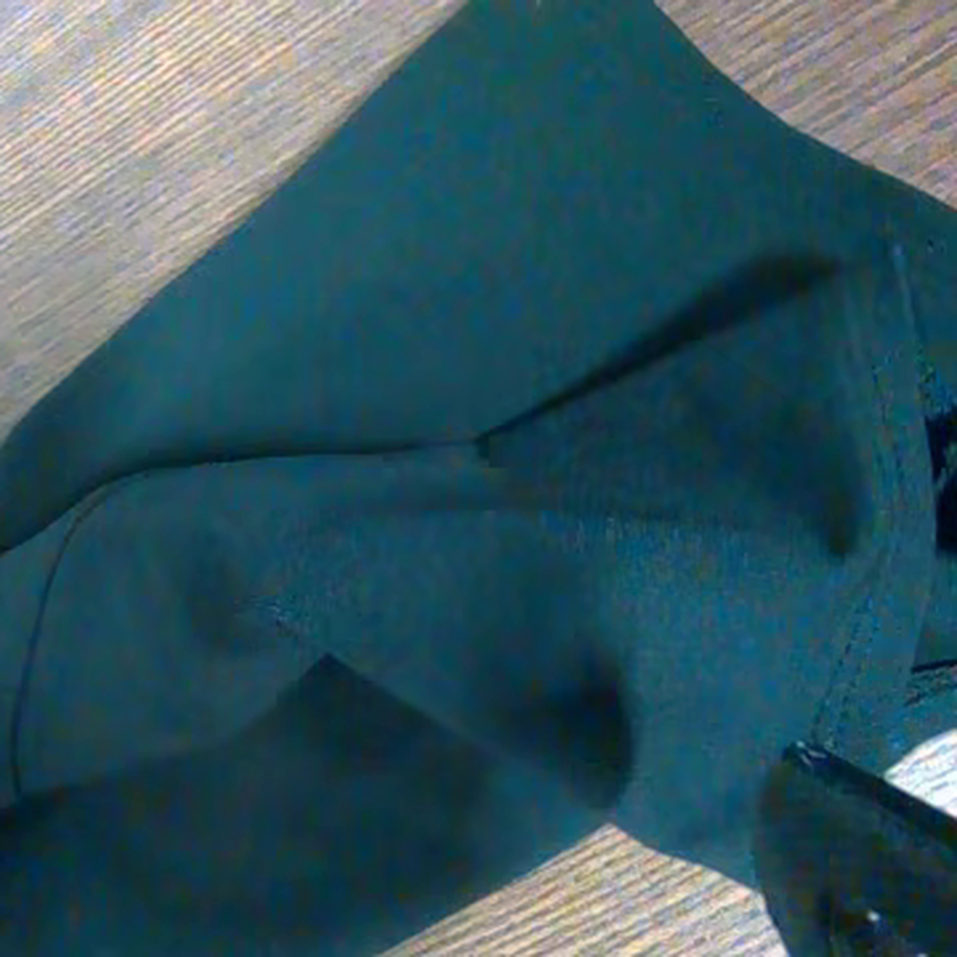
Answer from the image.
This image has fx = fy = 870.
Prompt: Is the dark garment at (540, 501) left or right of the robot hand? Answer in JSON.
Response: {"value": "right"}

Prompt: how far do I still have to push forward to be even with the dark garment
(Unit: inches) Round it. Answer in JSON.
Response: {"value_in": 3}

